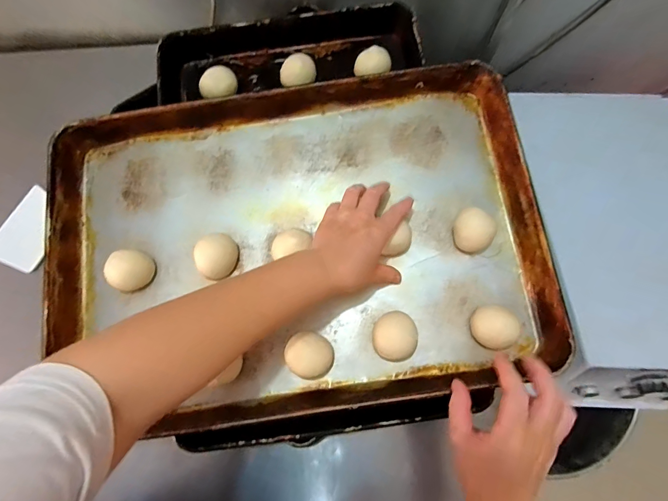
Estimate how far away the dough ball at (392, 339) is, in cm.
45.7
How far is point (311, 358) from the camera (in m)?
0.439
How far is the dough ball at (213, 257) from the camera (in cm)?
48.1
